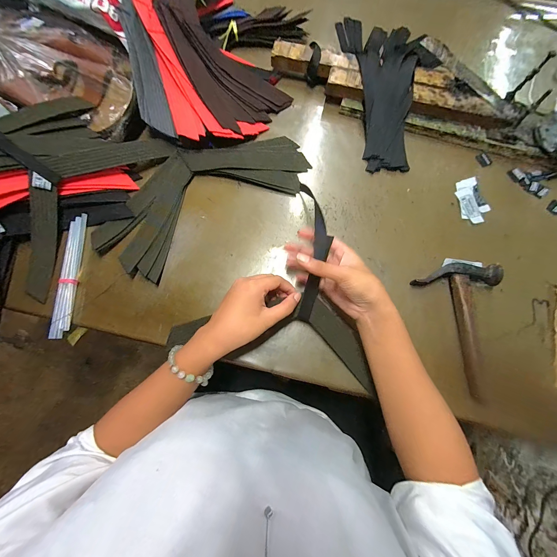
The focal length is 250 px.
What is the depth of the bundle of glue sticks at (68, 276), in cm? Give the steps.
Endpoints: (80, 215), (57, 339)
Actual size: about 18.9 cm
Apparent size = sqrt((80 - 57)^2 + (339 - 215)^2) = 126 px
Distance = focal length * actual size / apparent size = 250 * 18.9 / 126 = 37.5 cm
